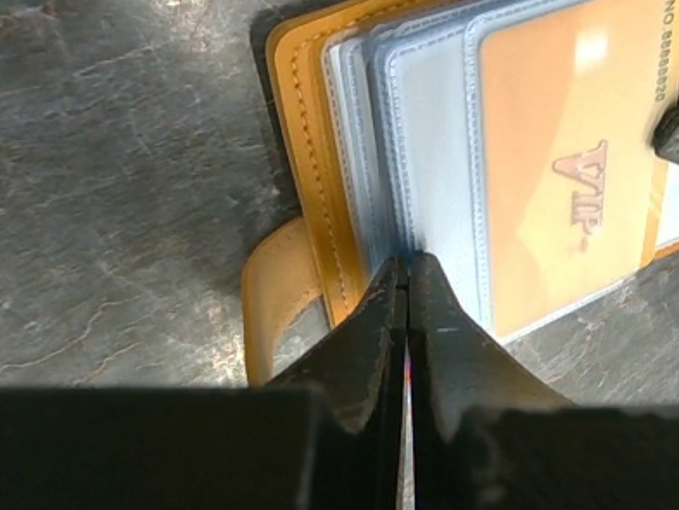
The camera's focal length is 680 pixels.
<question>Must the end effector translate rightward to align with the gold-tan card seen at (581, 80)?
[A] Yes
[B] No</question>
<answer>A</answer>
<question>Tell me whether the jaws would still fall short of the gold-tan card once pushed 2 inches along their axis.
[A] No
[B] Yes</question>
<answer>A</answer>
